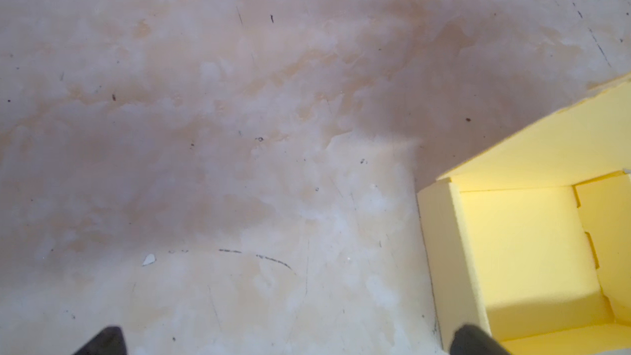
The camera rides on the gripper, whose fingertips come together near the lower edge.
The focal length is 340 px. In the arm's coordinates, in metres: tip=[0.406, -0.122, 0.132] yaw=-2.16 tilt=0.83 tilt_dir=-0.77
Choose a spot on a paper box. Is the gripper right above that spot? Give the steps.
Paper box: pixel (544, 254)
Going straight down, the gripper lands at: (248, 315)
Error right in the picture ≈ 0.226 m
Error up in the picture ≈ 0.036 m
Picture right, in the arm's axes = (cos(yaw), sin(yaw)) = (cos(-2.16), sin(-2.16)) = (-0.556, -0.831)
Picture up, in the arm's axes = (-sin(yaw), cos(yaw)) = (0.831, -0.556)
Move = error right × picture right + error up × picture up = 0.226 × (-0.556, -0.831) + 0.036 × (0.831, -0.556) = (-0.096, -0.208) m
Target = tip + move = (0.406, -0.122) + (-0.096, -0.208) = (0.310, -0.330) m
Length of the move = √((-0.096)² + (-0.208)²) = 0.229 m
Lined up (within 0.02 m)? 0.229 ≥ 0.02, so no
